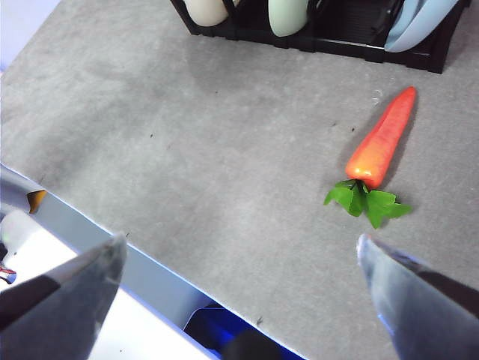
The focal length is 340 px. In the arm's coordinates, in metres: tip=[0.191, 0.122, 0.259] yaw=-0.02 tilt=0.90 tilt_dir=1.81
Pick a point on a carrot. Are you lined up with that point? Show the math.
Carrot: pixel (368, 164)
Going straight down, the gripper lands at: (316, 317)
Gap right in the image: about 0.071 m
Gap up in the image: about 0.141 m
Image right, in the arm's axes = (cos(yaw), sin(yaw)) = (cos(-0.02), sin(-0.02)) = (1.000, -0.020)
Image up, in the arm's axes = (-sin(yaw), cos(yaw)) = (0.020, 1.000)
Move = gap right * image right + gap up * image up = 0.071 * (1.000, -0.020) + 0.141 * (0.020, 1.000) = (0.074, 0.140) m
Target = tip + move = (0.191, 0.122) + (0.074, 0.140) = (0.265, 0.262) m
Distance to move = sqrt(0.074^2 + 0.140^2) = 0.158 m
Lined up (within 0.02 m)? 0.158 >= 0.02, so no
